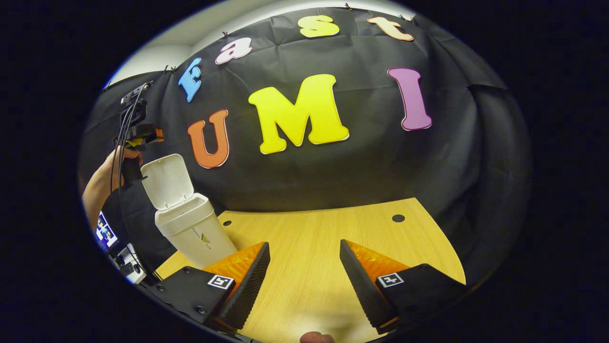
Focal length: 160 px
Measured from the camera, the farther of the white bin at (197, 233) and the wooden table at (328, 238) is the wooden table.
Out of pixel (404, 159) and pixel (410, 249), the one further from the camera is pixel (404, 159).
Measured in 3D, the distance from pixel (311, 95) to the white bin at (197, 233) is 0.610 m.
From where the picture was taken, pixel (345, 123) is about 0.486 m away.
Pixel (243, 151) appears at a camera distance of 0.596 m.
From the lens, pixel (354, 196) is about 0.621 m away.
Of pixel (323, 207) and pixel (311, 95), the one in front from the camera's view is pixel (311, 95).
